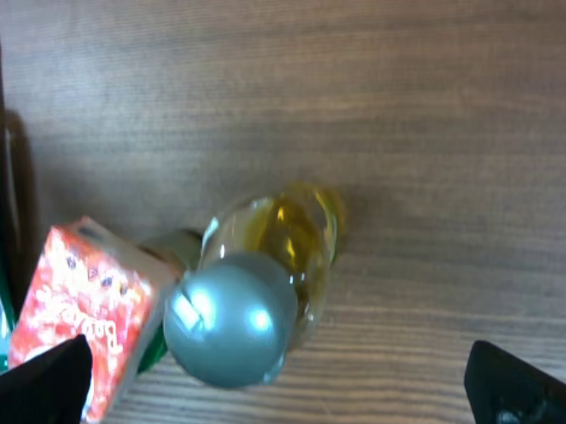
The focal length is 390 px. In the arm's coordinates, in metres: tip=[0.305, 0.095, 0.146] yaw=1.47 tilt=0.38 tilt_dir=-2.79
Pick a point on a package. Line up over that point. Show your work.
Package: at (101, 283)
Spot straight below the gripper: (277, 359)
Offset right in the picture: about -0.079 m
Offset up in the picture: about 0.002 m
Picture right, in the arm's axes = (cos(yaw), sin(yaw)) = (cos(1.47), sin(1.47)) = (0.101, 0.995)
Picture up, in the arm's axes = (-sin(yaw), cos(yaw)) = (-0.995, 0.101)
Move = offset right * picture right + offset up * picture up = -0.079 * (0.101, 0.995) + 0.002 * (-0.995, 0.101) = (-0.010, -0.078) m
Goal = tip + move = (0.305, 0.095) + (-0.010, -0.078) = (0.295, 0.017) m
Length of the move = sqrt((-0.010)^2 + (-0.078)^2) = 0.079 m
Lined up already (within 0.02 m)? 0.079 >= 0.02, so no
